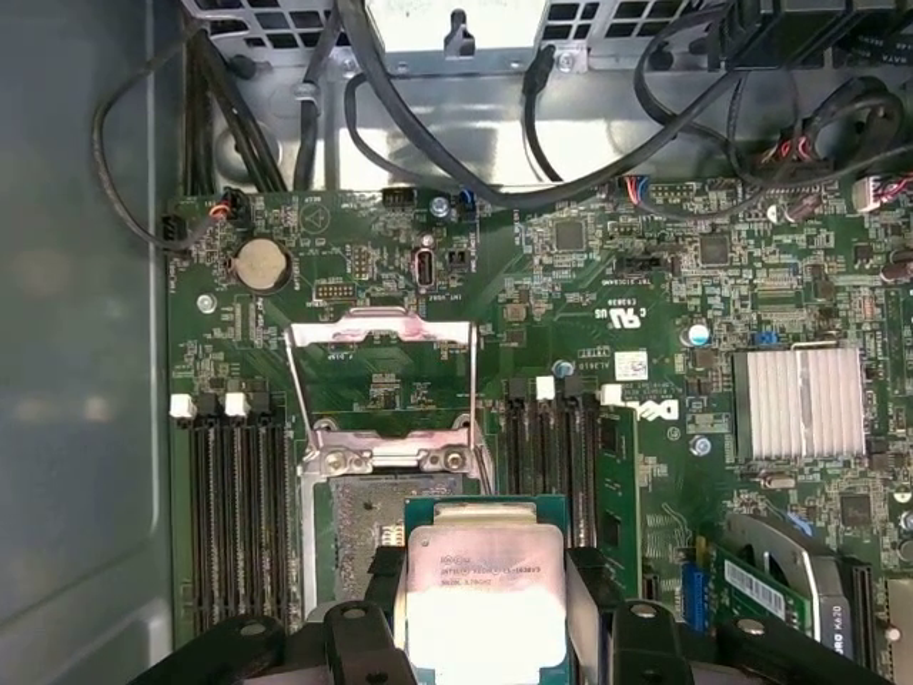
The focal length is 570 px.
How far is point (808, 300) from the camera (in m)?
0.23
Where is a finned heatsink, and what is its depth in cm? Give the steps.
Position in the image: (801, 404)
Endpoints: (739, 407), (862, 401)
Apparent size = sqrt((862 - 739)**2 + (407 - 401)**2) = 123 px
Real size ~ 4.6 cm
Distance from the camera = focal length * real size / apparent size = 570 * 4.6 / 123 = 21.3 cm
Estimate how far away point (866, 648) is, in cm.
21.2
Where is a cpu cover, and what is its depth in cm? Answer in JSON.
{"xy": [383, 331], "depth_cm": 22.2}
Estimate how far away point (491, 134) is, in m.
0.24
